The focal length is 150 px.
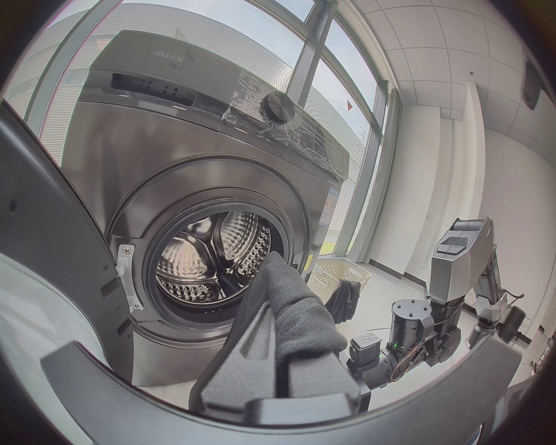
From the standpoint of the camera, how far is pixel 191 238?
0.483 metres

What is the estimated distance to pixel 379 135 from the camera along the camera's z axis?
5.732 ft

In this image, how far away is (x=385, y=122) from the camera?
1737 millimetres

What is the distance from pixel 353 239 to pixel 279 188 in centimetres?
201.4

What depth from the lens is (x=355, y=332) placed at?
29.25 inches

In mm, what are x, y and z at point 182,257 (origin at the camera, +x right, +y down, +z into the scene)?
(-345, 128, 486)

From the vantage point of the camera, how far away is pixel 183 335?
0.834ft

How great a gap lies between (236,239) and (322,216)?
37.6cm

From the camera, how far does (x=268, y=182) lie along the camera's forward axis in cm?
27.4

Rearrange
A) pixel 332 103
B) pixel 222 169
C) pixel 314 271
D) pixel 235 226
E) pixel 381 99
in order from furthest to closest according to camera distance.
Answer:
pixel 381 99 > pixel 332 103 > pixel 314 271 > pixel 235 226 > pixel 222 169

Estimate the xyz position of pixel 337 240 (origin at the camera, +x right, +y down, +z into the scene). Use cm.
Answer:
(84.8, 25.7, 204.8)

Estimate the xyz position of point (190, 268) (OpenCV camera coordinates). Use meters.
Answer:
(-0.330, 0.173, 0.507)

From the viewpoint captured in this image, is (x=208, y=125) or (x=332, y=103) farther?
(x=332, y=103)

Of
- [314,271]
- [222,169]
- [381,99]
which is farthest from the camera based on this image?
[381,99]

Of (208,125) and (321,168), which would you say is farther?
(321,168)

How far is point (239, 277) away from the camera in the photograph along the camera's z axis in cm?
58.9

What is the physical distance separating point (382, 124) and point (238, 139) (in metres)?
2.634

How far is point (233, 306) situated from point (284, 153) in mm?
406

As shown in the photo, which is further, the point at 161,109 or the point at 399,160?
the point at 399,160

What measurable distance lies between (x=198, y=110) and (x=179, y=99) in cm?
3.0

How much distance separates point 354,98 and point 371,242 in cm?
197.3

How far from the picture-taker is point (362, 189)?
1.807 metres

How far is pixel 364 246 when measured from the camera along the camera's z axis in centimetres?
193.7
